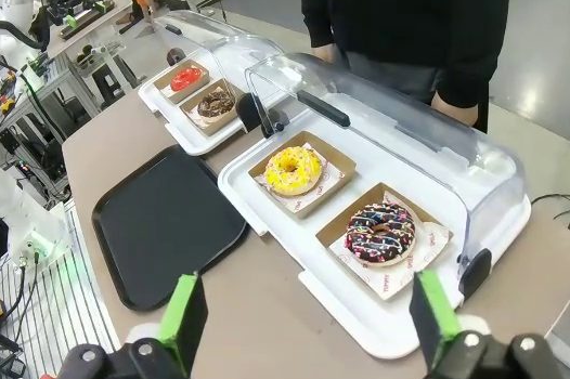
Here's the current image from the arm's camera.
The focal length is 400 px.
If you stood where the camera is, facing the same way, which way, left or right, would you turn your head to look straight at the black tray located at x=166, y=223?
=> Left.
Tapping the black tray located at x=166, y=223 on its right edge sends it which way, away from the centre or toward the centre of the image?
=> Away from the centre.
